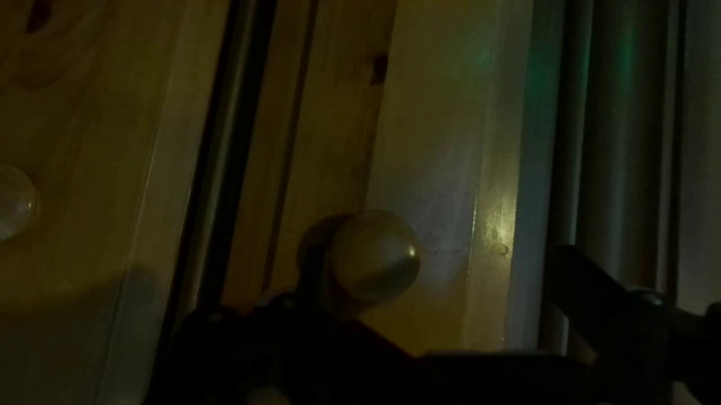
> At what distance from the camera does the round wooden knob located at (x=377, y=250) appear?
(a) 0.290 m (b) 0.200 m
(b)
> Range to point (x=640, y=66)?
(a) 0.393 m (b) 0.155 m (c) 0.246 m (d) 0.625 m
(c)
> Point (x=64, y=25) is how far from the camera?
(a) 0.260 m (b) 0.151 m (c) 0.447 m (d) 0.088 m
(a)
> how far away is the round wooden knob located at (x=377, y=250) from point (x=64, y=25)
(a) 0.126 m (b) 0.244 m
(b)
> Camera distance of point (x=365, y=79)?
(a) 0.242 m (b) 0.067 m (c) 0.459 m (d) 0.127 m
(a)
